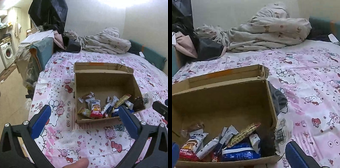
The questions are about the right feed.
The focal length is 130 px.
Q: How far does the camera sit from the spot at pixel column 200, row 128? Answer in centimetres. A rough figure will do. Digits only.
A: 35
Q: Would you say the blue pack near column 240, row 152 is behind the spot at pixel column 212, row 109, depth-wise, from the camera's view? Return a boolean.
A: false
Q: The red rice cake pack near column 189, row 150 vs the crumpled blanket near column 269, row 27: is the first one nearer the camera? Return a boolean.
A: true
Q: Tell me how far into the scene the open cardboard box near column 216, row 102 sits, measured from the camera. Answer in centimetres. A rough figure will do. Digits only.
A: 36
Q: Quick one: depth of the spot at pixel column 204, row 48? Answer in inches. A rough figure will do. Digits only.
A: 38
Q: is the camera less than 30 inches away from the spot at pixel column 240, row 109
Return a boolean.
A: true
